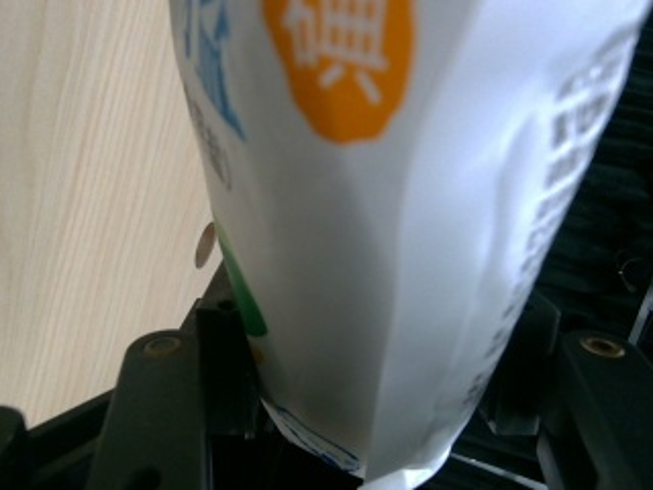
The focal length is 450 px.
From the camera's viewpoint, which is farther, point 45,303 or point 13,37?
point 45,303

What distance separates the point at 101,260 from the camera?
263 mm

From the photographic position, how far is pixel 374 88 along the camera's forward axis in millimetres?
43

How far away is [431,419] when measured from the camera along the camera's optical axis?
7.4 cm

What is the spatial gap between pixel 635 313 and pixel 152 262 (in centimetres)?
206.1

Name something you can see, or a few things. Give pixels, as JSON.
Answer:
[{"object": "film", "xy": [376, 254]}]

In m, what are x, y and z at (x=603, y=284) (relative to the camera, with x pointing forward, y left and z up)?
(1.814, -1.121, -0.162)

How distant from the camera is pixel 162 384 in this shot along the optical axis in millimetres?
64

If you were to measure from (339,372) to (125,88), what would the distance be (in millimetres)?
225

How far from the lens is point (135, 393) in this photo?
6.2 centimetres

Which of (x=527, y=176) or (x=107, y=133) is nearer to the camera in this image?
(x=527, y=176)

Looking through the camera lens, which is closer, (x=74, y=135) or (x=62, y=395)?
(x=74, y=135)

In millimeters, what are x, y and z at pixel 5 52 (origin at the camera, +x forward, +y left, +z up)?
(159, 118, 71)

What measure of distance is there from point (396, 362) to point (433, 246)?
0.80 inches

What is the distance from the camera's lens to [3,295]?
193 mm

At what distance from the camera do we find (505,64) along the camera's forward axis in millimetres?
43

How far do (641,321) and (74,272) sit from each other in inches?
85.31

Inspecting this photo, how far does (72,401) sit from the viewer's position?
27.9 centimetres
